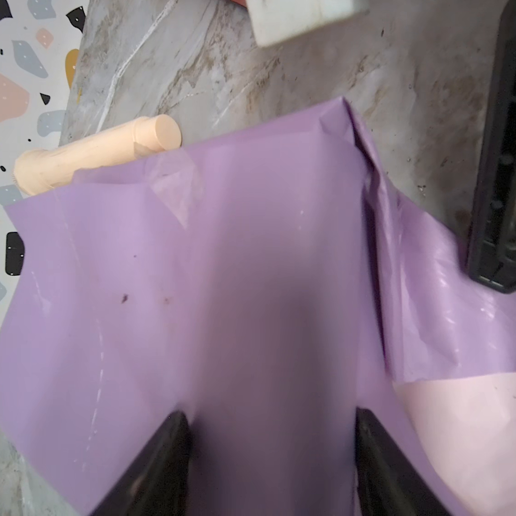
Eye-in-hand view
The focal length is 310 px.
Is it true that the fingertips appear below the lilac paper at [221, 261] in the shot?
Yes.

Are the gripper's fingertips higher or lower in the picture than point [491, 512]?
The gripper's fingertips are higher in the picture.

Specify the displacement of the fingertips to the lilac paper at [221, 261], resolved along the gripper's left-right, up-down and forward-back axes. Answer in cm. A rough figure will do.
About 1 centimeter to the left, 5 centimeters up and 2 centimeters forward.

